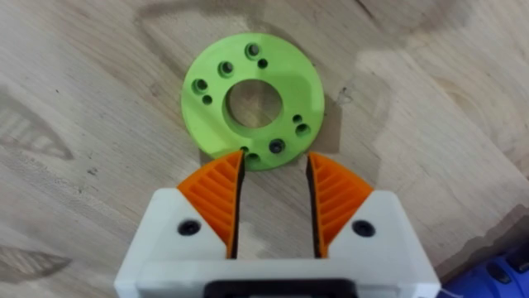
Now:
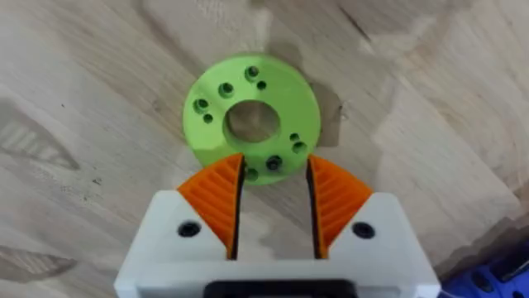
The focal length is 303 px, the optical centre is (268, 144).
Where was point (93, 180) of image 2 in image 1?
[88, 170]
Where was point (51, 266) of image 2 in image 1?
[45, 265]
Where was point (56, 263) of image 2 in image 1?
[50, 262]
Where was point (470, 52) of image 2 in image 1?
[477, 27]
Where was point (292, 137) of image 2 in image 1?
[295, 119]
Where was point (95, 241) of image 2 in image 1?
[90, 237]
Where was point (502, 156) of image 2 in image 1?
[514, 139]
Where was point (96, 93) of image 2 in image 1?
[91, 77]
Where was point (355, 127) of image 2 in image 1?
[359, 110]
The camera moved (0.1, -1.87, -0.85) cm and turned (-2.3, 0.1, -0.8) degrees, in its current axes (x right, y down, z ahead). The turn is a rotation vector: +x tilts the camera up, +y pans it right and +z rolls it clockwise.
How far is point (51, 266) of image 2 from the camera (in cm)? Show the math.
In image 1: (45, 265)
Lens distortion: small
With the camera's turn undone = (45, 265) rotated by (2.3, -0.1, 0.8) degrees = (46, 248)
Parallax in y = 248 − 266 = -18 px
Pixels from centre = 248 − 144 = 104 px
Depth = (focal length × move down − pixels from centre × move ahead) / parallax = (303 × (-1.87) − 104 × (-0.85)) / (-18) = (-566.61 − (-88.4)) / (-18) = -478.21 / (-18) = 26.6 cm
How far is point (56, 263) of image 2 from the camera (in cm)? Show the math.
In image 1: (50, 262)
Lens distortion: small
With the camera's turn undone = (50, 262) rotated by (2.3, -0.1, 0.8) degrees = (51, 245)
Parallax in y = 245 − 263 = -18 px
Pixels from centre = 245 − 144 = 101 px
Depth = (focal length × move down − pixels from centre × move ahead) / parallax = (303 × (-1.87) − 101 × (-0.85)) / (-18) = (-566.61 − (-85.85)) / (-18) = -480.76 / (-18) = 26.7 cm
